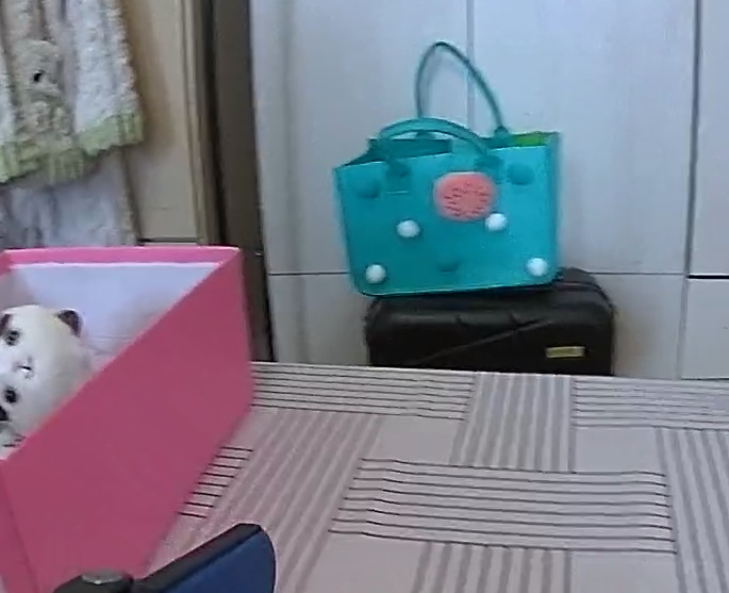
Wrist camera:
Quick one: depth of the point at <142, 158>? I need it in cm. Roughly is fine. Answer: 146 cm, roughly.
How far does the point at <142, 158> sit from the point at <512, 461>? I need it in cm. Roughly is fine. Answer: About 118 cm, straight-line.
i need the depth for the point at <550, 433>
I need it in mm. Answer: Roughly 493 mm.
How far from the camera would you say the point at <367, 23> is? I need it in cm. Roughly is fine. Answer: Close to 120 cm.
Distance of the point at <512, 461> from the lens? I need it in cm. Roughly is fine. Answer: It's 46 cm away.
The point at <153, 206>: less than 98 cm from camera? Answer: no
